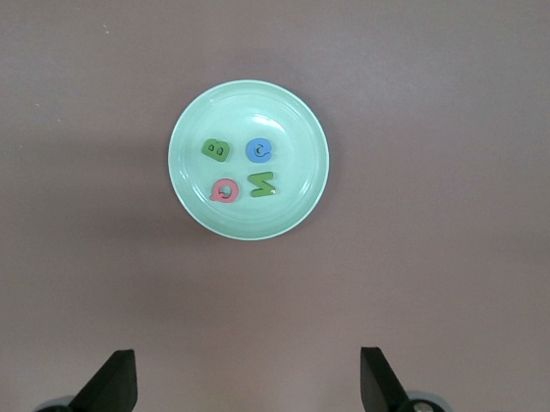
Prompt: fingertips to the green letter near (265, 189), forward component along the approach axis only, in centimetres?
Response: 34.0 centimetres

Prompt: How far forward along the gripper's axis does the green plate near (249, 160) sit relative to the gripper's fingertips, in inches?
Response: 13.2 inches

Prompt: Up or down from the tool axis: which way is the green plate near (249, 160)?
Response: up

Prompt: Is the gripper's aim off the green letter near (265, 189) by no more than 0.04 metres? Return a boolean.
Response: false

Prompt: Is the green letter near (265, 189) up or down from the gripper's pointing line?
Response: up

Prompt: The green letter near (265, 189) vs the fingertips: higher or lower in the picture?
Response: higher

